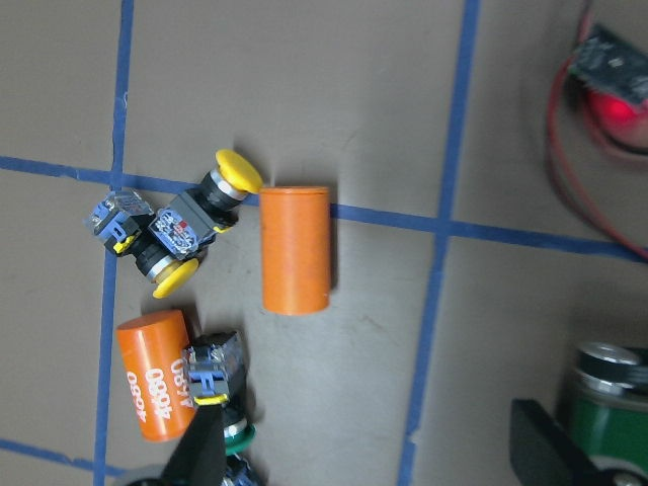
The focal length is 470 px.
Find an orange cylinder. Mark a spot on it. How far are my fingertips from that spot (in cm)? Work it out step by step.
Where the fingertips would meet: at (363, 413), depth ≈ 16.0 cm
Orange cylinder: at (152, 339), depth ≈ 32.2 cm
Forward = object depth − fingertip depth = 32.2 − 16.0 = 16.2 cm
Right of the fingertips ≈ -13.2 cm
Down from the fingertips ≈ 0.8 cm
Straight-line distance = √(forward² + right² + down²) = √(16.2² + (-13.2)² + 0.8²) = 20.9 cm
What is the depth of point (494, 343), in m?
0.325
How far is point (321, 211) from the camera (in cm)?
30.2
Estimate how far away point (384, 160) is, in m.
0.322
